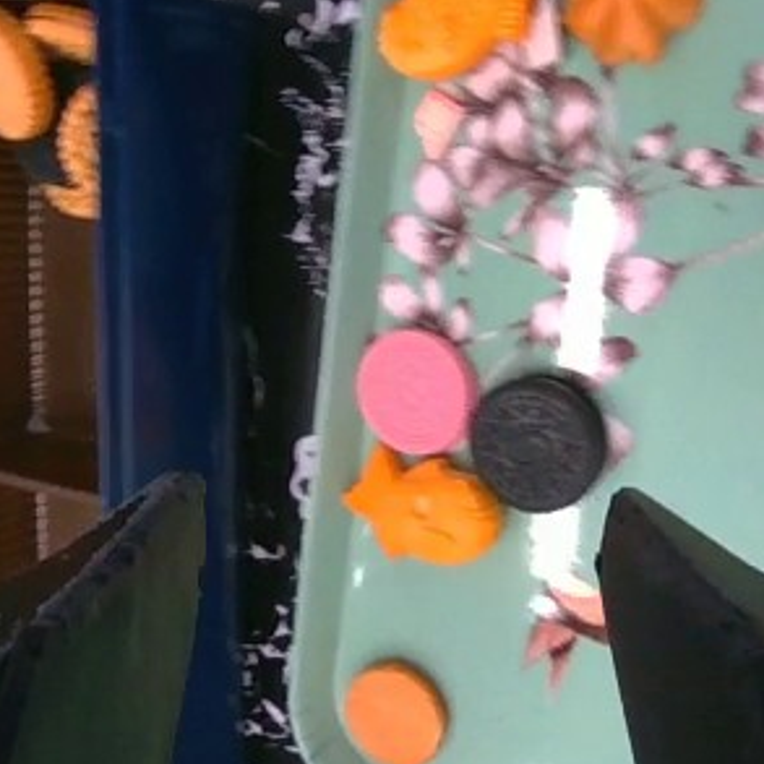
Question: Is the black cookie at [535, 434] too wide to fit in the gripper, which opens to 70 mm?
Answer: No.

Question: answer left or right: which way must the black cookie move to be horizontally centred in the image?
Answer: Left.

